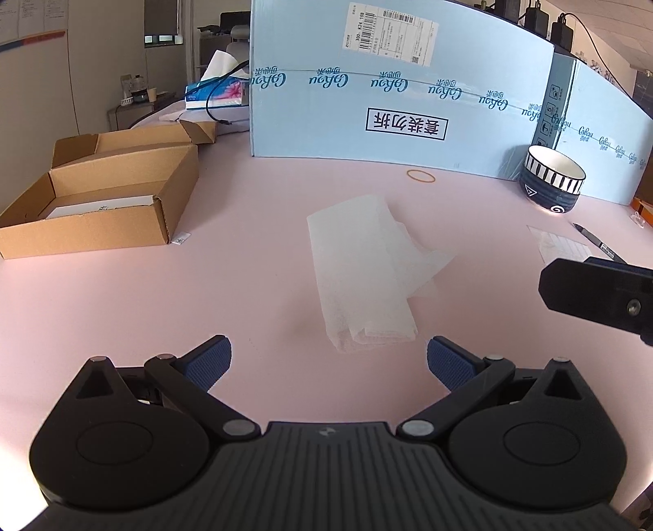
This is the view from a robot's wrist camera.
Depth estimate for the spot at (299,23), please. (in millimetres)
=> About 314 mm.
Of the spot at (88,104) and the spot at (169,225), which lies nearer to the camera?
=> The spot at (169,225).
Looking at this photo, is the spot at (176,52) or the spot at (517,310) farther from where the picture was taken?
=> The spot at (176,52).
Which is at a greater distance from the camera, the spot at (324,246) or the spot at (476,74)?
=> The spot at (476,74).
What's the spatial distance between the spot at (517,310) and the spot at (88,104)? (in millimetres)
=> About 2408 mm.
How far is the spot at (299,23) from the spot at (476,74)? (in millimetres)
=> About 269 mm.
